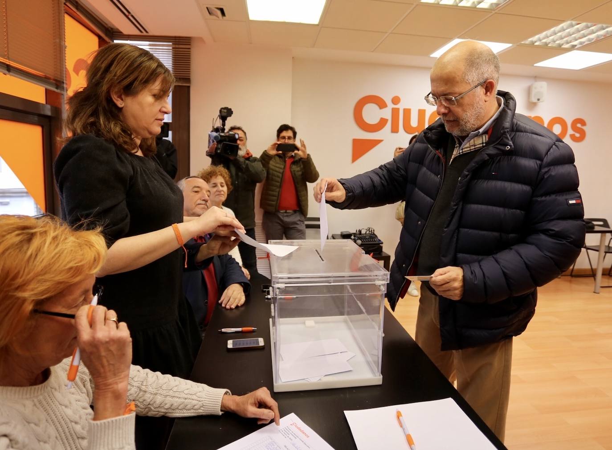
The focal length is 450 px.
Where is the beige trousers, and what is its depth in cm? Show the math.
Location: (469, 366)
Edges: (418, 302), (507, 413)
Apparent size = √((507 − 418)² + (413 − 302)²) = 142 px
Physical size ≈ 41.3 cm
Depth = focal length × physical size ÷ apparent size = 450 × 41.3 ÷ 142 = 130.9 cm
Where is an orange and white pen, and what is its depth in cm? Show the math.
Location: (78, 352)
Edges: (67, 387), (96, 293)
Apparent size = √((96 − 67)² + (387 − 293)²) = 98 px
Physical size ≈ 16.1 cm
Depth = focal length × physical size ÷ apparent size = 450 × 16.1 ÷ 98 = 73.9 cm
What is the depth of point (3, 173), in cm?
202.0
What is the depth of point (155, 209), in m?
1.11
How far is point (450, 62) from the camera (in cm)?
126.5
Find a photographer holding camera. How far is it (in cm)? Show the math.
Location: (240, 180)
Edges: (226, 108), (255, 271)
Apparent size = √((255 − 226)² + (271 − 108)²) = 166 px
Physical size ≈ 109.7 cm
Depth = focal length × physical size ÷ apparent size = 450 × 109.7 ÷ 166 = 297.4 cm
